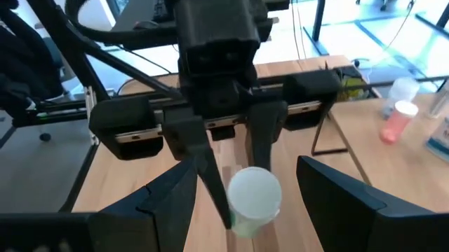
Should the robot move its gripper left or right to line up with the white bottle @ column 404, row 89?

right

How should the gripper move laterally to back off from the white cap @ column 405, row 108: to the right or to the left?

left

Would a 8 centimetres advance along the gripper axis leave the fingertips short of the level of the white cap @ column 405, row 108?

yes

